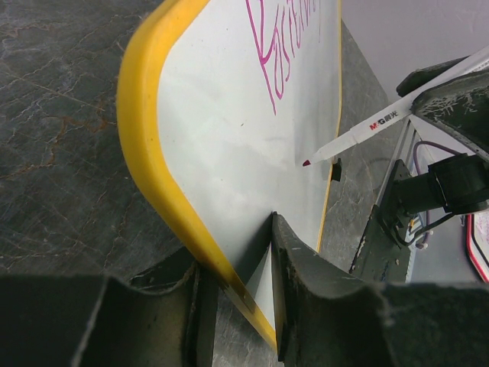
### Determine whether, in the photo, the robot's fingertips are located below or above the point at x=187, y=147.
The robot's fingertips appear below the point at x=187, y=147 in the photo.

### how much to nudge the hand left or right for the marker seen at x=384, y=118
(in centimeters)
Best guess: 7.6 centimeters right.

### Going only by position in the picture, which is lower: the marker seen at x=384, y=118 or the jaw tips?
In the picture, the jaw tips appear lower than the marker seen at x=384, y=118.

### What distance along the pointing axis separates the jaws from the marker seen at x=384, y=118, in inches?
About 1.9 inches.

